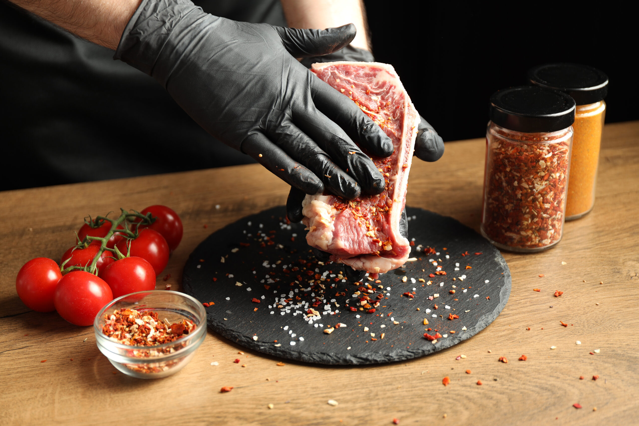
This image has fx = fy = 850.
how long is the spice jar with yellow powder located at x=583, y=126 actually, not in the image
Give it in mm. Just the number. 130
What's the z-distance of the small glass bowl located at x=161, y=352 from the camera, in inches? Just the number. 23.3
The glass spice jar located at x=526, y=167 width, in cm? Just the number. 6.8
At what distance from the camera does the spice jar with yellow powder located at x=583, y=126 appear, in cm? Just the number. 73.3
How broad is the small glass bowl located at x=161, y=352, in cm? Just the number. 7.7
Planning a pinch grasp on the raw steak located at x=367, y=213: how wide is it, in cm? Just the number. 8.0
